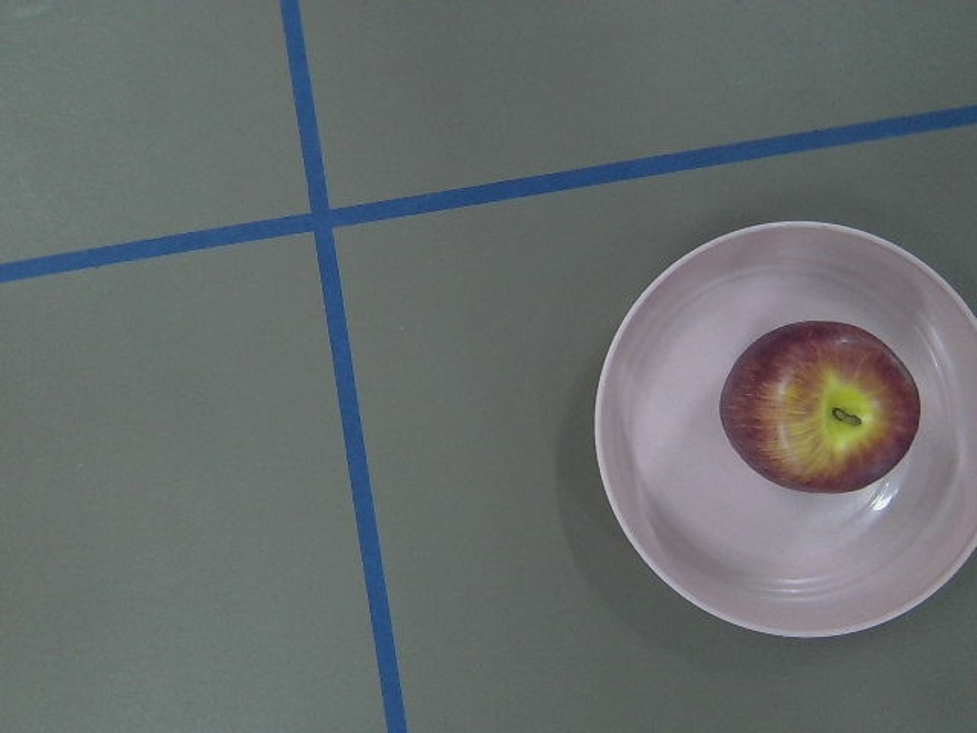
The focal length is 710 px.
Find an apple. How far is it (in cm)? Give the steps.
Pixel: (819, 403)
Edges: (754, 342), (886, 474)
Apparent span = sqrt((886 - 754)**2 + (474 - 342)**2) = 187 px
True span ~ 7.8 cm
Distance from the camera = focal length * true span / apparent span = 710 * 7.8 / 187 = 29.6 cm
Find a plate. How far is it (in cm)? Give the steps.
Pixel: (779, 561)
Edges: (786, 222), (786, 634)
Apparent span = 634 - 222 = 412 px
True span ~ 20.1 cm
Distance from the camera = focal length * true span / apparent span = 710 * 20.1 / 412 = 34.6 cm
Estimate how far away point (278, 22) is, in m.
0.387
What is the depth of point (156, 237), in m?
0.383
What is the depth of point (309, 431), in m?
0.376
